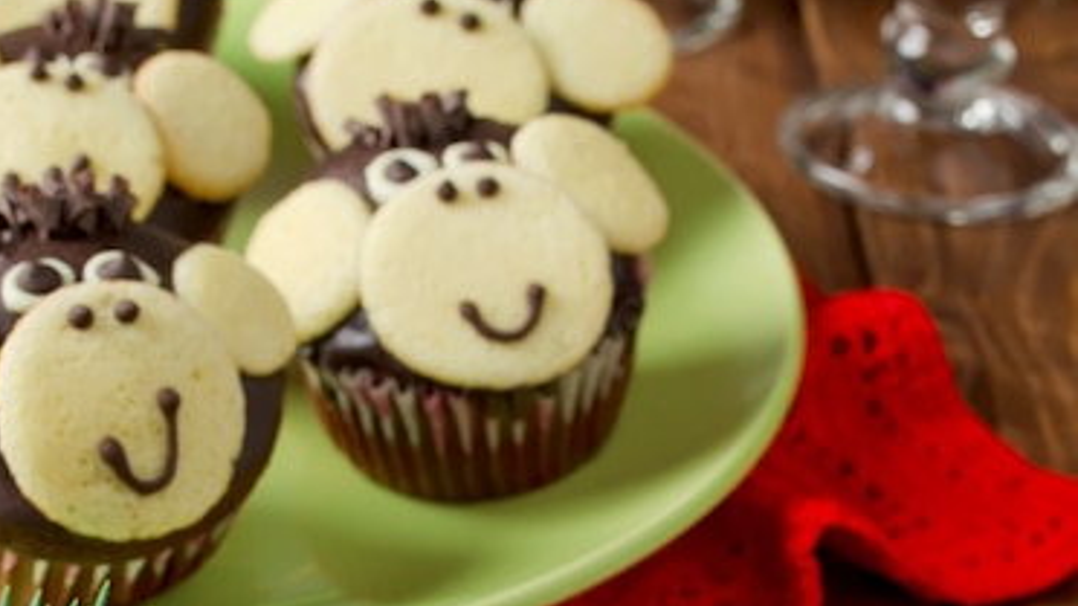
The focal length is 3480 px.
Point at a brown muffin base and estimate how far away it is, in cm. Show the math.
Pixel: (470, 424)
Opposite edges: (328, 433), (618, 416)
Apparent size = sqrt((618 - 328)^2 + (433 - 416)^2) = 290 px
Physical size ≈ 4.9 cm
Distance = focal length * physical size / apparent size = 3480 * 4.9 / 290 = 58.8 cm
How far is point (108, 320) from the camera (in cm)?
53.1
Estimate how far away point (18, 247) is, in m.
0.545
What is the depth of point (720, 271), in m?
0.635
